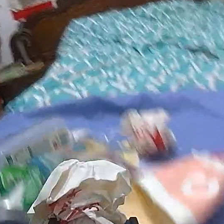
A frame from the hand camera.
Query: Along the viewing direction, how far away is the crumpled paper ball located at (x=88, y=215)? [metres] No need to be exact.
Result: 0.09 m
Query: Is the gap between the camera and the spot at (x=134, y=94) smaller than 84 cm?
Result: yes
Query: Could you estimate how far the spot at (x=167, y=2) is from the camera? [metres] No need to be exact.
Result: 2.00 m
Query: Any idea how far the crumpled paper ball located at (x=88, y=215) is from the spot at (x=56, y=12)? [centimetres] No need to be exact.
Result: 226 cm
